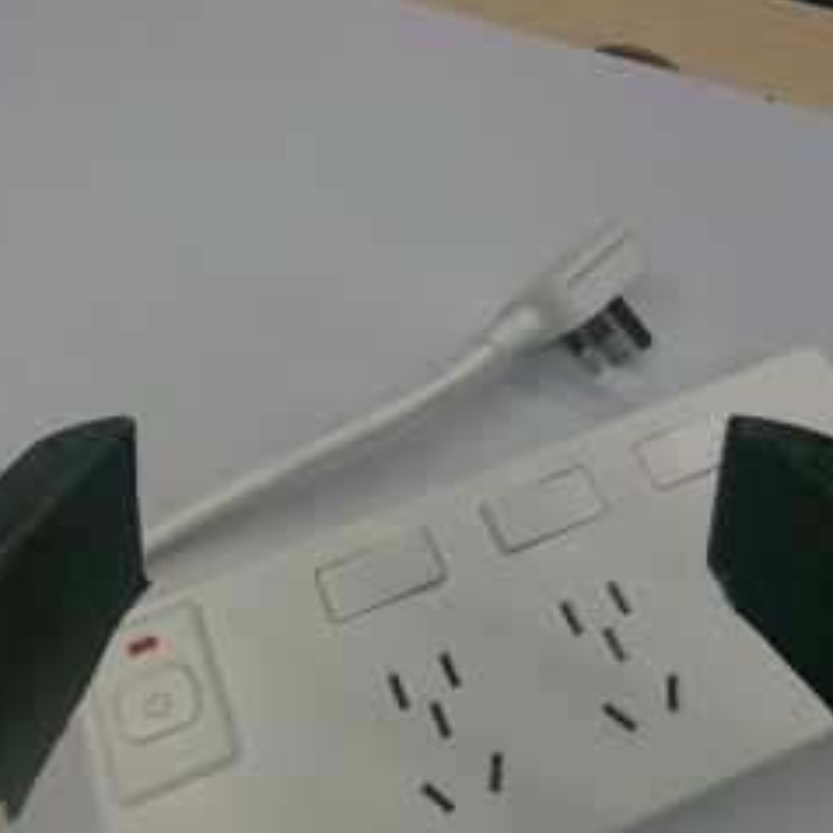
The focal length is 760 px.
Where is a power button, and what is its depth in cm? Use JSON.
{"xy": [159, 701], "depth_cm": 16.8}
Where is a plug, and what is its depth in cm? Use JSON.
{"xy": [572, 309], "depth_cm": 20.8}
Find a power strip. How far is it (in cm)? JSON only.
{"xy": [477, 666], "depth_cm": 17.3}
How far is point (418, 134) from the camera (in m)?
0.283
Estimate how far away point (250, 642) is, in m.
0.176
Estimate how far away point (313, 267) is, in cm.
25.7
